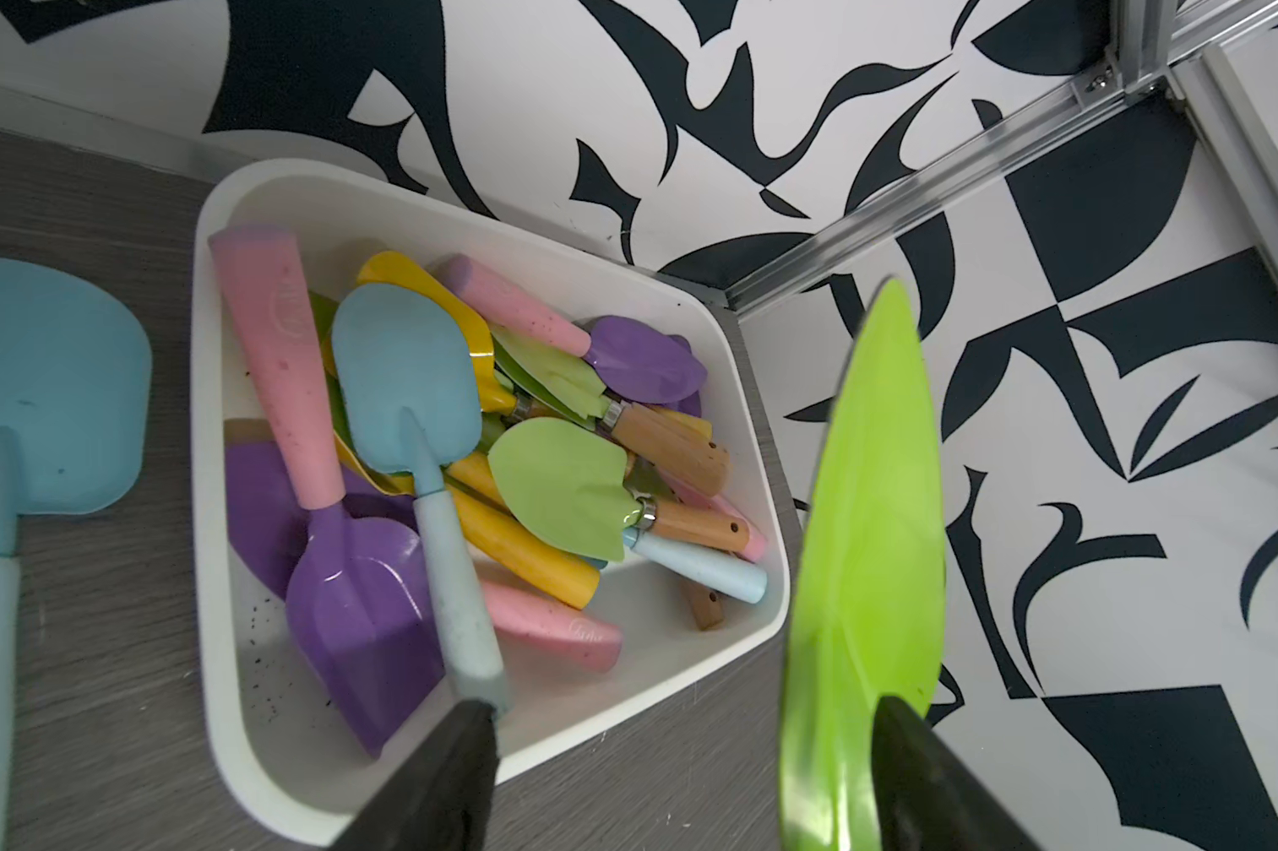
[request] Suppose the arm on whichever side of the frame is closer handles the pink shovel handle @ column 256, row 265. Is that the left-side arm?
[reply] Yes
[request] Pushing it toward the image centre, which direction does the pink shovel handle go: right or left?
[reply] Right
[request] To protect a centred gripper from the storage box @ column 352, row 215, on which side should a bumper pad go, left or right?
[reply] Left
